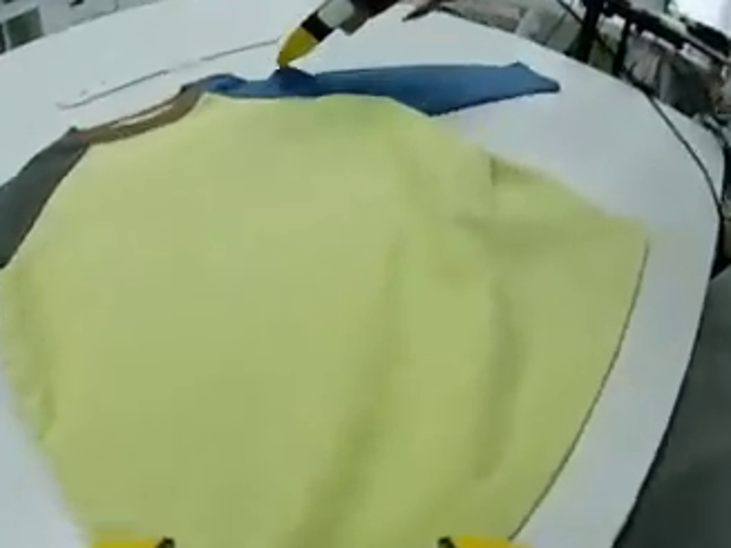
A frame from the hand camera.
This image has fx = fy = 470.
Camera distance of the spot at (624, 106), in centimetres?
57.1 centimetres

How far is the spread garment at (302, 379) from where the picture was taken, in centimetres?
19.5 centimetres

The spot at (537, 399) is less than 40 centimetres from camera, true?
yep

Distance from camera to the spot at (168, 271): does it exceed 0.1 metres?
yep

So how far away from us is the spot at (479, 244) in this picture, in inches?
10.9 inches

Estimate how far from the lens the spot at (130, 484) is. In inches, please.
5.9 inches

